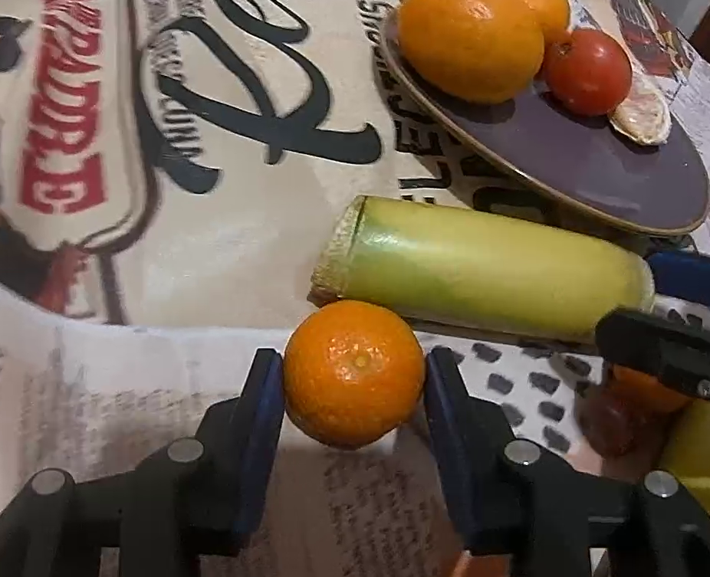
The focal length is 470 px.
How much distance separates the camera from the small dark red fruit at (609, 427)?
13.5 centimeters
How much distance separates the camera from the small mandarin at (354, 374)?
10.9 centimeters
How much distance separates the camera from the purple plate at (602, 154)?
21.3 centimeters
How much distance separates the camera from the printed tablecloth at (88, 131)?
16.3 centimeters
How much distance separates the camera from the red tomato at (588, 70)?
20.0 centimeters
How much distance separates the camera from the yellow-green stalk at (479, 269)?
13.7 centimeters
